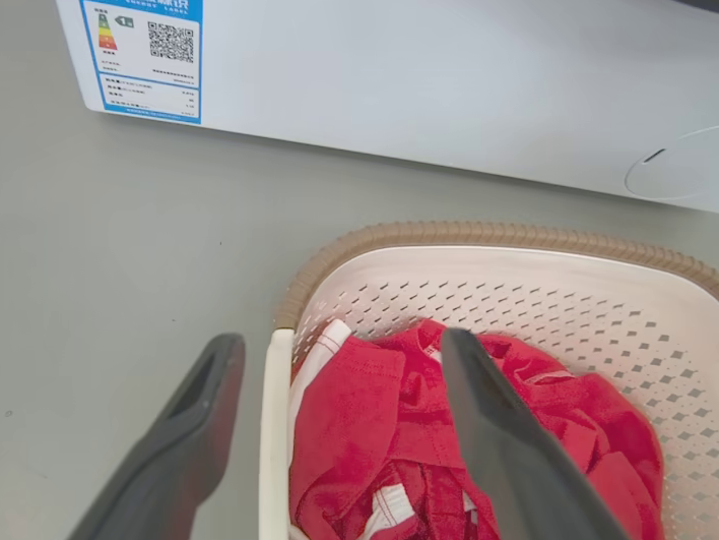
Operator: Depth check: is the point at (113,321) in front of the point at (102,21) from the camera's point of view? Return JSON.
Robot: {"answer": false}
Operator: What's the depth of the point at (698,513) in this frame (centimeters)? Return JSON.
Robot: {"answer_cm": 32.1}
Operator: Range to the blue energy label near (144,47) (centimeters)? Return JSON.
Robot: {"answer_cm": 28.7}
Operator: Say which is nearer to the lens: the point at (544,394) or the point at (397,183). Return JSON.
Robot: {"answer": "point at (544,394)"}
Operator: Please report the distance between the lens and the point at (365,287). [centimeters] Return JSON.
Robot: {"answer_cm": 29.6}
